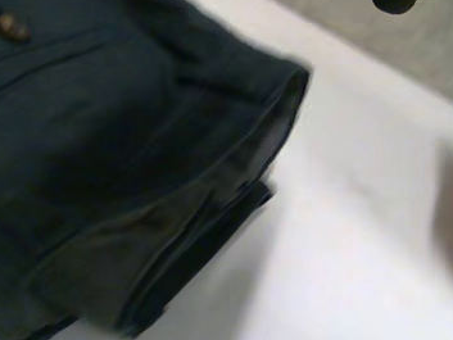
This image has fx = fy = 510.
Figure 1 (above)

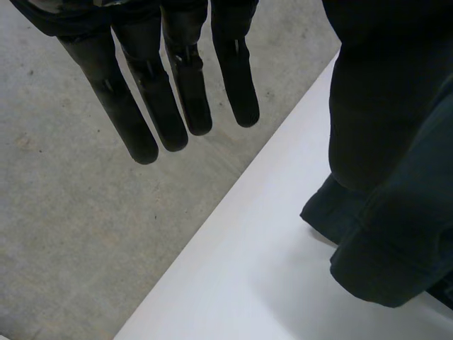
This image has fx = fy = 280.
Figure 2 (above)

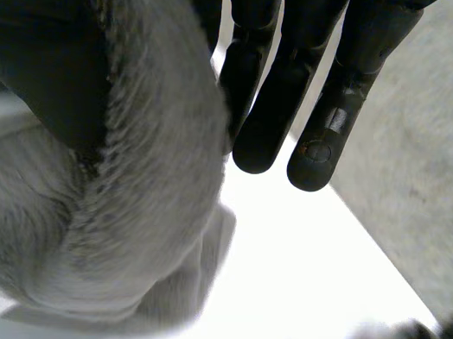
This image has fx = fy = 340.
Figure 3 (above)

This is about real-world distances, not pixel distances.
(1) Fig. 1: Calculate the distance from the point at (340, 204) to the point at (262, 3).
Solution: about 40.9 centimeters
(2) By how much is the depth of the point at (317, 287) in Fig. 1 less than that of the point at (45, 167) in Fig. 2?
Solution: 30.6 centimeters
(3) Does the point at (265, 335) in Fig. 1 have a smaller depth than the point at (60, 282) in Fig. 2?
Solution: yes
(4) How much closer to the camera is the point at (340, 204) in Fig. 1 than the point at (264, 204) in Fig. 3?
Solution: 11.5 centimeters
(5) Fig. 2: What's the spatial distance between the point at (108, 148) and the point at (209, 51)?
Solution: about 33.3 centimeters
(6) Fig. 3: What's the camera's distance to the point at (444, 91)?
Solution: about 54.4 centimeters
